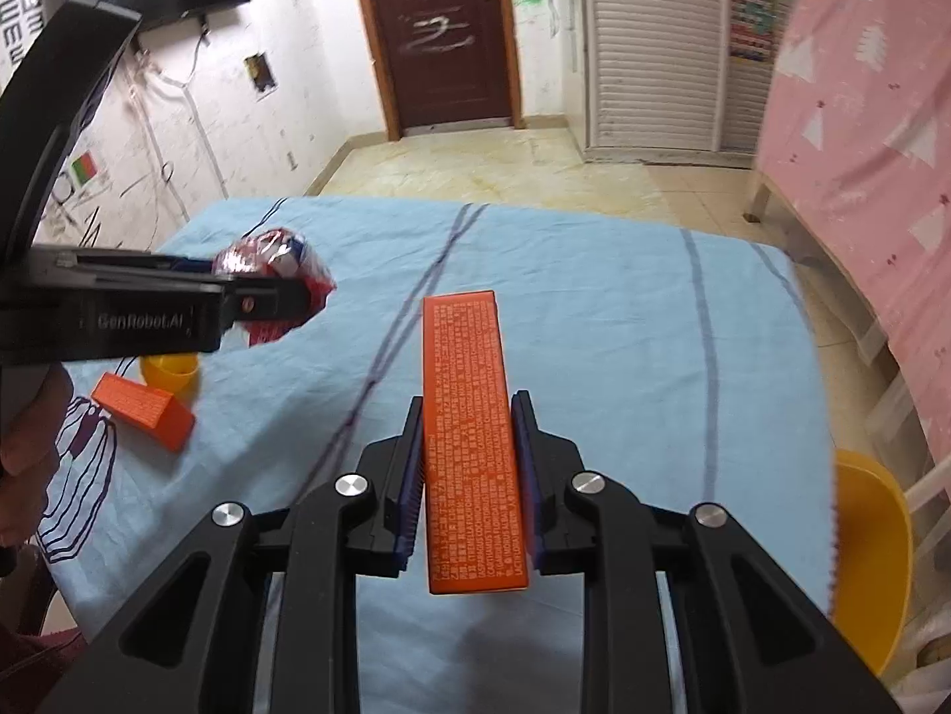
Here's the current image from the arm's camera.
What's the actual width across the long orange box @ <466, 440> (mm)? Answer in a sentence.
Side to side, the width of the long orange box @ <466, 440> is about 23 millimetres.
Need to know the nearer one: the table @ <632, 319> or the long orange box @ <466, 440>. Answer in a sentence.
Comparing the table @ <632, 319> with the long orange box @ <466, 440>, the nearer to the camera is the long orange box.
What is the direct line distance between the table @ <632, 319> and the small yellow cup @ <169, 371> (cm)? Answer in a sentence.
The Euclidean distance from the table @ <632, 319> to the small yellow cup @ <169, 371> measures 28.5 centimetres.
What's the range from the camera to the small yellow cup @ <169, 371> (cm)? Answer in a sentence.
From the viewpoint of this photo, the small yellow cup @ <169, 371> is 20.8 centimetres away.
